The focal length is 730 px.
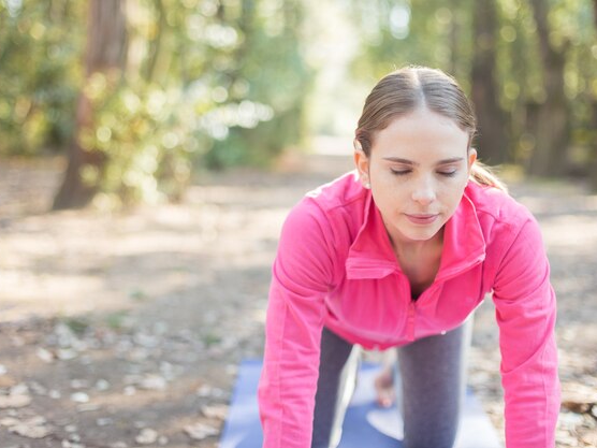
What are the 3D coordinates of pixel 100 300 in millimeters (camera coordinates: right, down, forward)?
(-1309, 504, 4836)

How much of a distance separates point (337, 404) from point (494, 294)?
84 cm

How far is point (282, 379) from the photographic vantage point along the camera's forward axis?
1958mm

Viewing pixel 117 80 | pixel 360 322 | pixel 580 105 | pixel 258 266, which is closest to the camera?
pixel 360 322

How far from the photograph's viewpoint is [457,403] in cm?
270

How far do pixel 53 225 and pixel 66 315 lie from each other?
11.0ft

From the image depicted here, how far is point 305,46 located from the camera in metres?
20.5

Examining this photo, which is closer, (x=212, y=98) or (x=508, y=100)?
(x=212, y=98)

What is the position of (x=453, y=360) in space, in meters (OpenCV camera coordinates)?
(0.56, 0.50, 2.65)

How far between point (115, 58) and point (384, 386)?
600 centimetres

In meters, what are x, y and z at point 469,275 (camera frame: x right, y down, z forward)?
(0.50, 0.15, 2.13)

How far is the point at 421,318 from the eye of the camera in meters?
2.28

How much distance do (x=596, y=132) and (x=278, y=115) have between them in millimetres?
8282

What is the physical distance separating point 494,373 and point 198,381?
1.50 m

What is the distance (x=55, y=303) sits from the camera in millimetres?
4662

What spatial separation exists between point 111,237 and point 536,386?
566cm

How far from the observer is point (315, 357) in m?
2.02

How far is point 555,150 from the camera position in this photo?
42.8 ft

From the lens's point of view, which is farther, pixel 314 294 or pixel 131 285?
pixel 131 285

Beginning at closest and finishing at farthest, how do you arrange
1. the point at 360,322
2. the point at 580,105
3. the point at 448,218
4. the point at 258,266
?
the point at 448,218, the point at 360,322, the point at 258,266, the point at 580,105

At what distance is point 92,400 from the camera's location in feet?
10.6

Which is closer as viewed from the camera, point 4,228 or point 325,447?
point 325,447

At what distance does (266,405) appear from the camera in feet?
6.51
